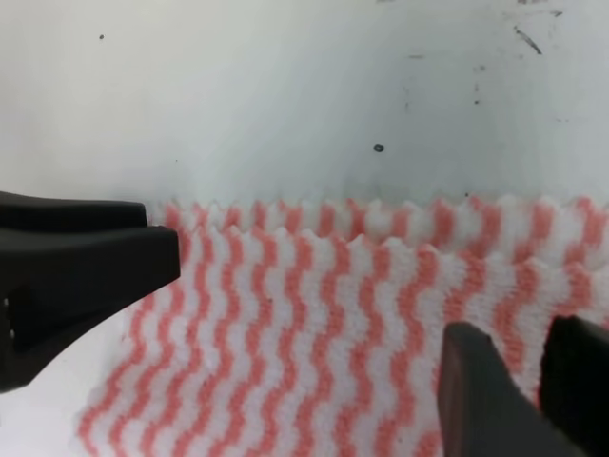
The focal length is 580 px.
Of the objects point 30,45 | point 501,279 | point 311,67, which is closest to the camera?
point 501,279

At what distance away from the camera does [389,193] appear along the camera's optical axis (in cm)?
20.3

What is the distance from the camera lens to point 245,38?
0.250 m

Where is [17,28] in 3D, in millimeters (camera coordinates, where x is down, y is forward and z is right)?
(-124, 332, -157)

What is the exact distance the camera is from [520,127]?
0.188 m

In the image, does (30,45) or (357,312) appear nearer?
(357,312)

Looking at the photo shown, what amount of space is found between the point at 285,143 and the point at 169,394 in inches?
4.14

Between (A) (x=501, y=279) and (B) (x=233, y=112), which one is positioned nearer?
(A) (x=501, y=279)

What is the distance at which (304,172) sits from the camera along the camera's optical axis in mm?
224

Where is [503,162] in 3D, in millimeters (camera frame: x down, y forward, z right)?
(-27, 188, 68)

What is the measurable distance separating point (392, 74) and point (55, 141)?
0.181 metres

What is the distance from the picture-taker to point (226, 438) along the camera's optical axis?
0.185 m

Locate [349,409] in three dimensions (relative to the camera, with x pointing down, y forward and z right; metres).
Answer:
(0.052, 0.184, 0.018)

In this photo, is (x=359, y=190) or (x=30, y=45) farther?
(x=30, y=45)

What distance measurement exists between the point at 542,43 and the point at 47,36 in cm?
25.5

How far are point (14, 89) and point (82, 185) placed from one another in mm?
87

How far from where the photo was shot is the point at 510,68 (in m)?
0.193

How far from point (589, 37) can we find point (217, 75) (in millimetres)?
146

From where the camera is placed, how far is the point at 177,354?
8.08 inches

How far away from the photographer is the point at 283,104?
235 millimetres

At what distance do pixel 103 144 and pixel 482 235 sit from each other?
0.620 feet

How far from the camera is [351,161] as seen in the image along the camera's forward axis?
21.5 centimetres

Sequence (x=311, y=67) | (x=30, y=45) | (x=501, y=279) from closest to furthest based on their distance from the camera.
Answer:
(x=501, y=279) → (x=311, y=67) → (x=30, y=45)
